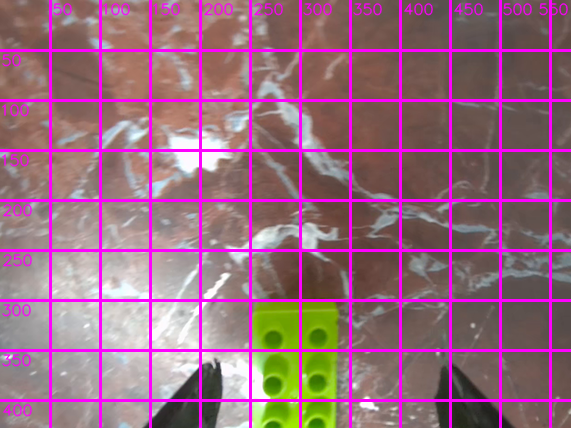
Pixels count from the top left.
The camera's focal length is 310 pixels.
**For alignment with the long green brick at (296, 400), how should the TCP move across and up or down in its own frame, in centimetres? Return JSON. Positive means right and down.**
{"right_cm": -1.2, "down_cm": 2.7}

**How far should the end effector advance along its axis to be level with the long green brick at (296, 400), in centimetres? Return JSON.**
{"answer_cm": 1.0}

